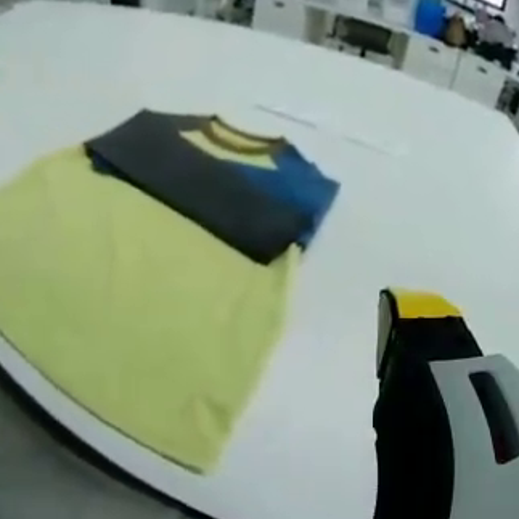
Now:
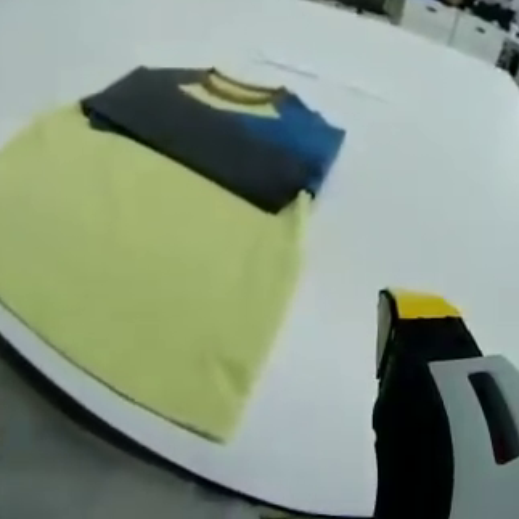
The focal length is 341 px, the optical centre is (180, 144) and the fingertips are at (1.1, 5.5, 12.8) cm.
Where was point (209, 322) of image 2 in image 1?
[197, 365]
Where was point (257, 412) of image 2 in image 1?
[238, 449]
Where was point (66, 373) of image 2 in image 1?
[59, 403]
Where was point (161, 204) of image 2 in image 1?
[157, 252]
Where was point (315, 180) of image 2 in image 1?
[307, 233]
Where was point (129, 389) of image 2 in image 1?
[119, 422]
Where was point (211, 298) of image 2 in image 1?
[200, 343]
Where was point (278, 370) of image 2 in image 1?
[261, 410]
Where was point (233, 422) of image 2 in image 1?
[214, 457]
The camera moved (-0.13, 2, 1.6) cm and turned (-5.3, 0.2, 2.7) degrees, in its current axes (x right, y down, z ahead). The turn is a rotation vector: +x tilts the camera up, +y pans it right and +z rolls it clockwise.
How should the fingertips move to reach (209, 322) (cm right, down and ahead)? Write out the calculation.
In image 1: (197, 365)
Lens distortion: too large to triangulate
Depth ~ 22.8 cm
Right of the camera ~ 2.2 cm
Down from the camera ~ 13.1 cm
Offset = (right, down, depth) - fingertips = (2.2, 13.1, 22.8) - (1.1, 5.5, 12.8) = (1.1, 7.6, 10.0) cm
If I closed now, would that point be between the fingertips? no
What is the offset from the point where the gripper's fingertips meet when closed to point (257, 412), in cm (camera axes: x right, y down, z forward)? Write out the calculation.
In image 1: (238, 449)
Lens distortion: too large to triangulate
Depth ~ 17.1 cm
Right of the camera ~ 5.2 cm
Down from the camera ~ 17.8 cm
Offset = (right, down, depth) - fingertips = (5.2, 17.8, 17.1) - (1.1, 5.5, 12.8) = (4.1, 12.3, 4.3) cm
If I closed now, would that point be between the fingertips? no
